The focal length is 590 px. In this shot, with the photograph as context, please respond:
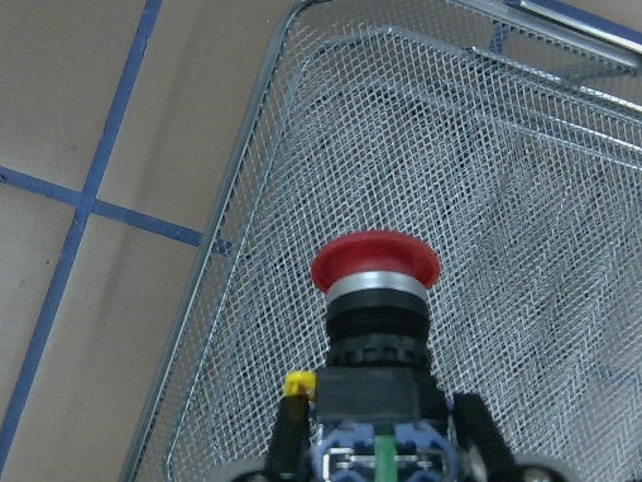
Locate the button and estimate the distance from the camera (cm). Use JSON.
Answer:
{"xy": [374, 295], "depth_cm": 16.3}

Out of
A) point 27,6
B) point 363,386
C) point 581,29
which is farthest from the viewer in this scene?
point 27,6

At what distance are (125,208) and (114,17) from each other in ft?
0.426

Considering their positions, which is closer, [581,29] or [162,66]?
[581,29]

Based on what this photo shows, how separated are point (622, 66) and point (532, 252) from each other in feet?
0.609

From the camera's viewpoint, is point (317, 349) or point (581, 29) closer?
point (581, 29)

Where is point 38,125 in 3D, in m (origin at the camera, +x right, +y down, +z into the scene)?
(-0.190, -0.077, 0.397)

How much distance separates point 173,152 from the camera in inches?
15.84

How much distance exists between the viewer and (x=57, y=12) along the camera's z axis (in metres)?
0.394

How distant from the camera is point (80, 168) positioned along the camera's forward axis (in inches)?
15.73

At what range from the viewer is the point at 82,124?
398 mm

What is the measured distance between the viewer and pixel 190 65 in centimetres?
40.1

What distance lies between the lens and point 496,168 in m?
0.402

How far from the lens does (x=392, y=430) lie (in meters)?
0.137

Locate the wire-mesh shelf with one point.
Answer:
[535,142]

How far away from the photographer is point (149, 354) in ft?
1.337

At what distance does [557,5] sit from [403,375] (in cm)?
36.6

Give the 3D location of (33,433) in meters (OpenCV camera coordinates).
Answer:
(-0.194, 0.129, 0.406)

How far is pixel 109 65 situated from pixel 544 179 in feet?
1.011
